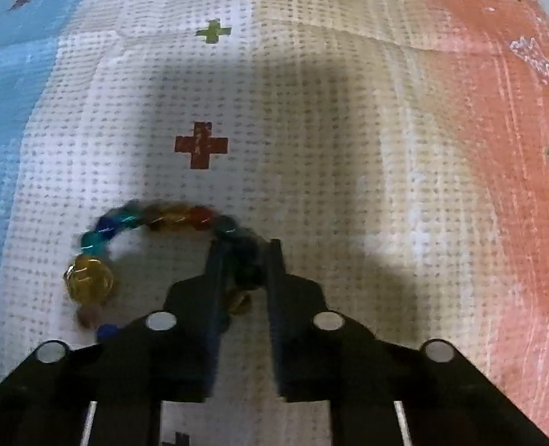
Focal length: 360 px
1. How much more distant than point column 107, row 184 is point column 543, row 24 (cm)? Round it.
4 cm
2. Taking depth into account, what's the distance between the striped cloth seen at column 369, row 80 and point column 541, row 65 (cm)? Round it.
12 cm
3. Work out how far the striped cloth seen at column 369, row 80 is from the camera's viewpoint. (Unit: cm) Round it.
14 cm
4. i need the depth for point column 239, row 151
(Unit: cm) Round it.
13 cm
5. distance camera point column 182, row 146
(Unit: cm) Round it.
13 cm
